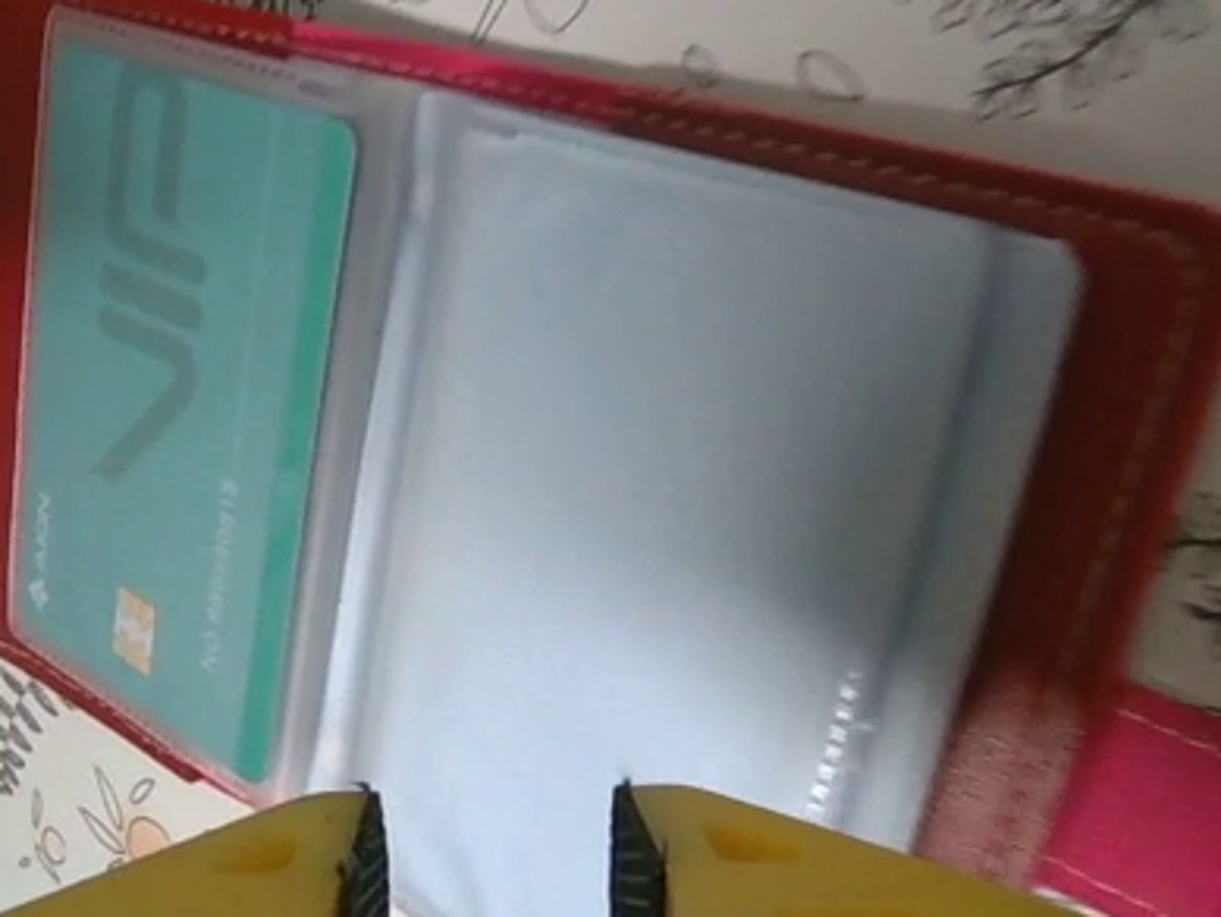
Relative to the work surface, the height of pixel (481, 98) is 0.000 meters.
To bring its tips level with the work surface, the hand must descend 0.043 meters.
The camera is 0.117 meters above the work surface.
